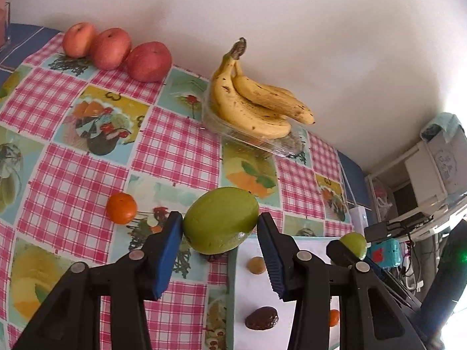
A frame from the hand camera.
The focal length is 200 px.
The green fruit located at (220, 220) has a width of 4.8 cm.
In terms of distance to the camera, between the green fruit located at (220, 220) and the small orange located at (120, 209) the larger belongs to the small orange.
